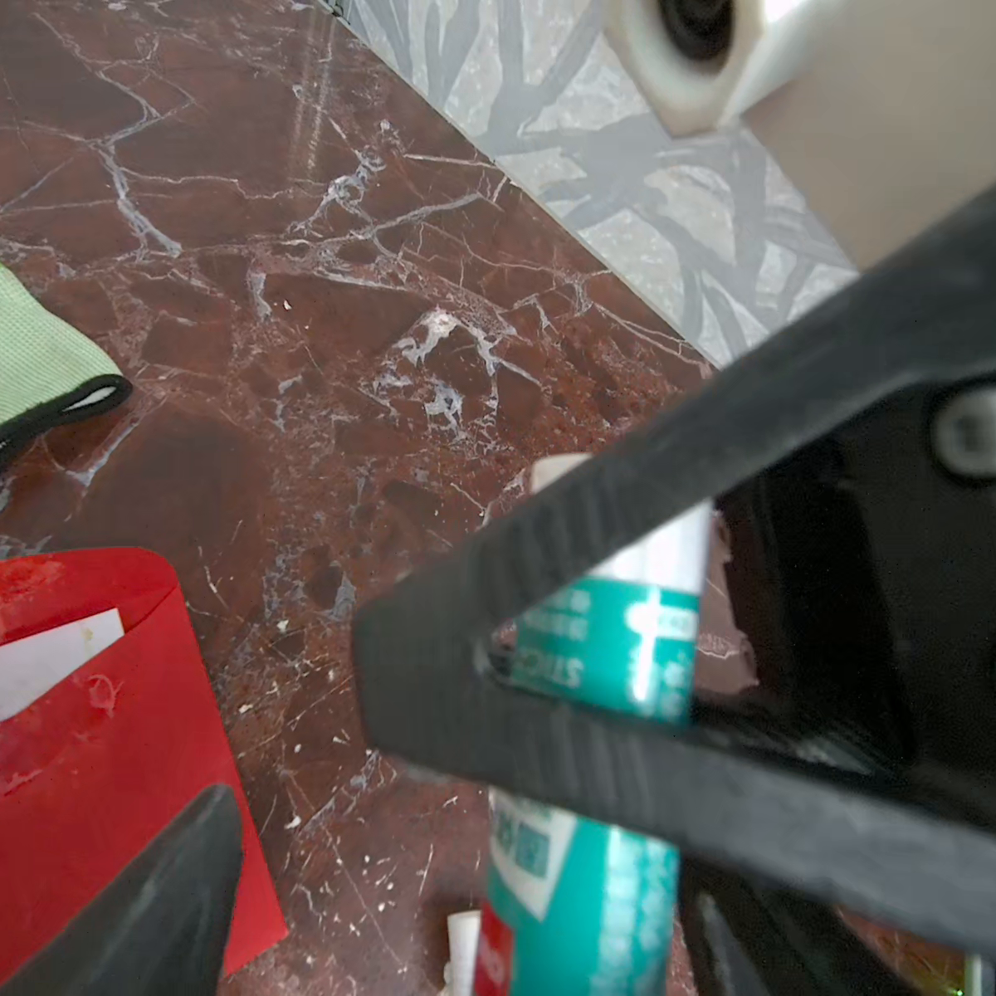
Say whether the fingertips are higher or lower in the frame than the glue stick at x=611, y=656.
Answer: lower
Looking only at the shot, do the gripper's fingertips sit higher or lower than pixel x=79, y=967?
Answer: higher
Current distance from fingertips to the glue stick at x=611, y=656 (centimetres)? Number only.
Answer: 4.9
